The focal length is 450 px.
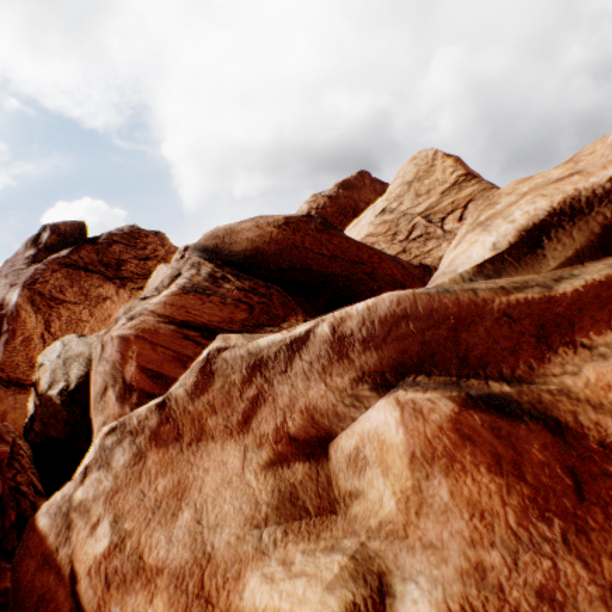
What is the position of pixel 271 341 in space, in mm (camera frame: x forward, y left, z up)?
(5172, 397, -427)

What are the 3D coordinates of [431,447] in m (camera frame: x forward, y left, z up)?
(3.36, -0.96, -1.09)

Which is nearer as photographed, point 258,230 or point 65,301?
point 258,230

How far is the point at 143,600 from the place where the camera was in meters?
4.12

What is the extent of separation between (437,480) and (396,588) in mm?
840

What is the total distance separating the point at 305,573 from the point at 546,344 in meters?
2.72

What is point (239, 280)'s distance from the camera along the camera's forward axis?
11.9 meters

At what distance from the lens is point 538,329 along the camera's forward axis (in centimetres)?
357

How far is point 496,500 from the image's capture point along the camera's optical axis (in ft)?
10.0

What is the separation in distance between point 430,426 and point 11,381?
3331 centimetres

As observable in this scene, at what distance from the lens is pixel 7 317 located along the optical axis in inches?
1189

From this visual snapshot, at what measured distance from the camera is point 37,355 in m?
30.2

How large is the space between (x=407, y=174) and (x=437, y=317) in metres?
46.6

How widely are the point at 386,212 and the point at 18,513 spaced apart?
4154 centimetres

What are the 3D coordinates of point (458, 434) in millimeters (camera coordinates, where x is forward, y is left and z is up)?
(3325, -1150, -976)

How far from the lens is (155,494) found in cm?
494

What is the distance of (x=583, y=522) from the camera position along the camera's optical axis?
2.81 meters

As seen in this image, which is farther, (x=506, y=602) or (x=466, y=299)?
(x=466, y=299)

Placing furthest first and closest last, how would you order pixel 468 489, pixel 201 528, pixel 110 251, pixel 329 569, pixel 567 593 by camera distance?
pixel 110 251 → pixel 201 528 → pixel 329 569 → pixel 468 489 → pixel 567 593

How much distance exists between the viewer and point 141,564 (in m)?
4.32

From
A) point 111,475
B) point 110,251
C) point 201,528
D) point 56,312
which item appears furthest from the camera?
point 110,251

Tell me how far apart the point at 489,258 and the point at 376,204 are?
148 feet

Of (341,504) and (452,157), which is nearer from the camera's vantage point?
(341,504)
